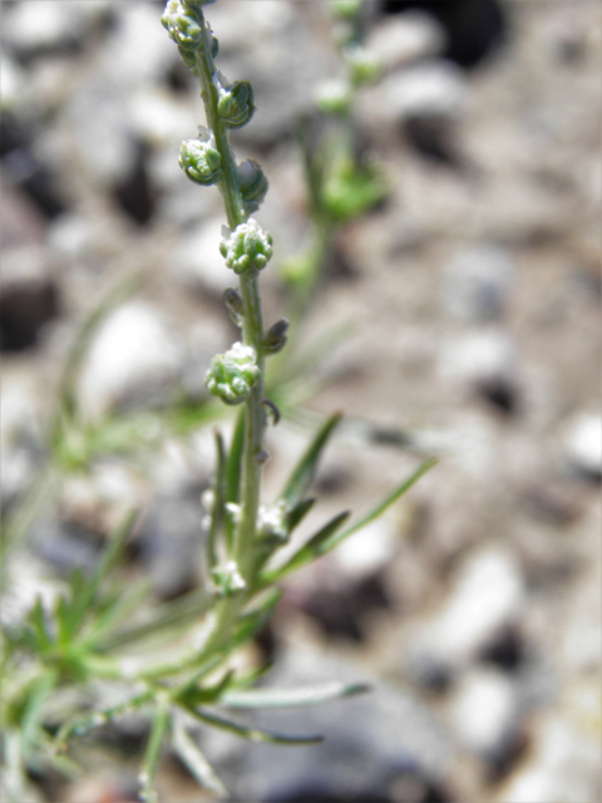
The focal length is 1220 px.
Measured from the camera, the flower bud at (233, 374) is 4.0 in away.
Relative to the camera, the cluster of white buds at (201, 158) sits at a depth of 3.9 in.
